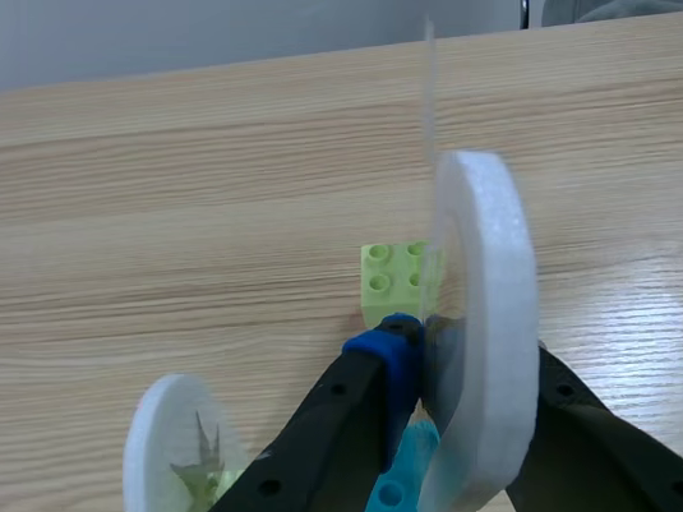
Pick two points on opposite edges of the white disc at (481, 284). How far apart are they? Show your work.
Physical span ≈ 7.8 cm
Edges: (477, 509), (484, 153)
Span in pixels = sqrt((484 - 477)^2 + (509 - 153)^2) = 356 px
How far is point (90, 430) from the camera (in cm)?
22.9
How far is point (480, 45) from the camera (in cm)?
36.0
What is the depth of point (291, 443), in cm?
9.8
